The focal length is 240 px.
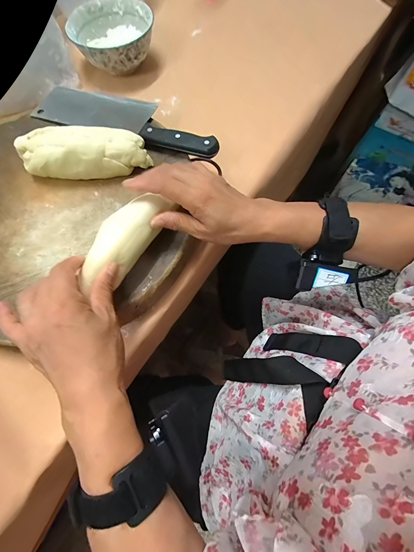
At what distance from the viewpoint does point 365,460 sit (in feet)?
0.520

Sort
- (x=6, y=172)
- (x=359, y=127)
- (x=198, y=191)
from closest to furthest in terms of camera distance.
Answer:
1. (x=198, y=191)
2. (x=6, y=172)
3. (x=359, y=127)

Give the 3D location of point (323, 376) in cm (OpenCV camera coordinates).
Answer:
(12.0, 10.3, 25.3)

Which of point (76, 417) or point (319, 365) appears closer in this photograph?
point (76, 417)

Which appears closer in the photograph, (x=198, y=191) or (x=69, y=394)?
(x=69, y=394)

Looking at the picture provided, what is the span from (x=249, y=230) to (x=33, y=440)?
12.84 inches

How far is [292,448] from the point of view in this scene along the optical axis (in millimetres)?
236

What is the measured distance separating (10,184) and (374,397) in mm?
471

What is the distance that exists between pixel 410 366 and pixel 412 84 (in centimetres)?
74.7

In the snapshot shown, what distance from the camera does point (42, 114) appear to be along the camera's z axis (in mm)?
371

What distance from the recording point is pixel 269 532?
16.4cm

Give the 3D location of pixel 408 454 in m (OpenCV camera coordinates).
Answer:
(0.123, 0.110, 0.150)

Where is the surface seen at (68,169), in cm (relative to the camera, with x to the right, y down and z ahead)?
(-17.4, -13.4, 30.8)

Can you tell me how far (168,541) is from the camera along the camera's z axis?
0.171 meters

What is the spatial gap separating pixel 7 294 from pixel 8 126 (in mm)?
269

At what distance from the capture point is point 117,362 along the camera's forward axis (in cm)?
19.6

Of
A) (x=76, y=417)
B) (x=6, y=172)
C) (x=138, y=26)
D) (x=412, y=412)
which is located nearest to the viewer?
(x=412, y=412)

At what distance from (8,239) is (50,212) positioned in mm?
58

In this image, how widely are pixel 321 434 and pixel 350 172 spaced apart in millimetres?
917

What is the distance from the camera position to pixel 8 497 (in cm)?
24.5

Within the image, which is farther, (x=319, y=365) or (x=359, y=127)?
(x=359, y=127)

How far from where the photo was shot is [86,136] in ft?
0.960

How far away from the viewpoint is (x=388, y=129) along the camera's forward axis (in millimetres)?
687
